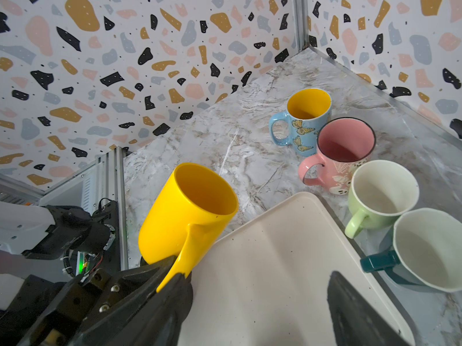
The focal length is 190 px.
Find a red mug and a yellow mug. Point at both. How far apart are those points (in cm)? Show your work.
Red mug: pixel (345, 136), depth ≈ 35.0 cm
Yellow mug: pixel (195, 207), depth ≈ 16.7 cm
Offset across the image ≈ 22.9 cm
Depth offset = 35.0 − 16.7 = 18.3 cm
Straight-line distance = √(offset across the image² + depth offset²) = √(22.9² + 18.3²) = 29.3 cm
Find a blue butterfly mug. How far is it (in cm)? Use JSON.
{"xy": [310, 108], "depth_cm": 41.9}
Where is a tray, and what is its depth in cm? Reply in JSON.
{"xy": [262, 274], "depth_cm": 35.2}
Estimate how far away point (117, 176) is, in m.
0.59
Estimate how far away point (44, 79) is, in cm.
48.3
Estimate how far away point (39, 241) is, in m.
0.34
